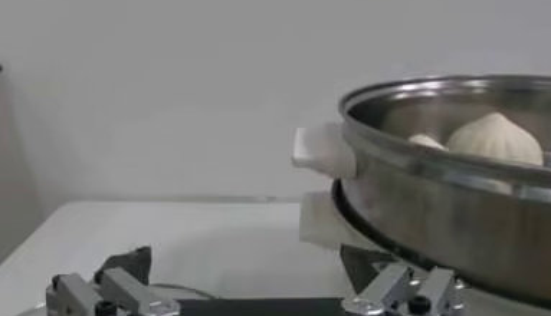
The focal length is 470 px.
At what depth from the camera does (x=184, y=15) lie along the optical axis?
65.8cm

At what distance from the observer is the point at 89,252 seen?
0.583 meters

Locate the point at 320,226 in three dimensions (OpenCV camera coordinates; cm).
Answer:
(3.3, 5.2, 36.7)

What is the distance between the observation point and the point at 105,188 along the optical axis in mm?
738

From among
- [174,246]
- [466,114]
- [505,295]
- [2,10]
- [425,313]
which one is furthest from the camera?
[2,10]

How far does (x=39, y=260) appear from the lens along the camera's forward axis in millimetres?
558

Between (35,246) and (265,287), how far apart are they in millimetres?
314

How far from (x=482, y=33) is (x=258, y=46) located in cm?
30.3

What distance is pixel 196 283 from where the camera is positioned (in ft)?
1.716

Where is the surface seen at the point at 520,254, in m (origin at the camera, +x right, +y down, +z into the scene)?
(0.121, 0.048, 0.251)

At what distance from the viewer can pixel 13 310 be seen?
1.530 feet

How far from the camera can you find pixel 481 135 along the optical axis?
41.4 centimetres

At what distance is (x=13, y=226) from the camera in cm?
75.9

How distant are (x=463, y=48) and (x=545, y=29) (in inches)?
4.13

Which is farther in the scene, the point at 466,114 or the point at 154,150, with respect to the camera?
the point at 154,150

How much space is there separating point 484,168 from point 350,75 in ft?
1.486

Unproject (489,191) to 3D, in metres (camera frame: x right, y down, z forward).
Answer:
(0.106, 0.017, 0.249)

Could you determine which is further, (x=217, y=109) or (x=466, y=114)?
(x=217, y=109)

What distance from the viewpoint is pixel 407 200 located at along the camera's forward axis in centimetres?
28.7

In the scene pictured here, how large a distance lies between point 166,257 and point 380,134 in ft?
1.208

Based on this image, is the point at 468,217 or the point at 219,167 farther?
the point at 219,167

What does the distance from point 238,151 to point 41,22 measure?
35.2cm

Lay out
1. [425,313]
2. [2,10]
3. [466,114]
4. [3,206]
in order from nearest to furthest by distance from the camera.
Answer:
1. [425,313]
2. [466,114]
3. [2,10]
4. [3,206]
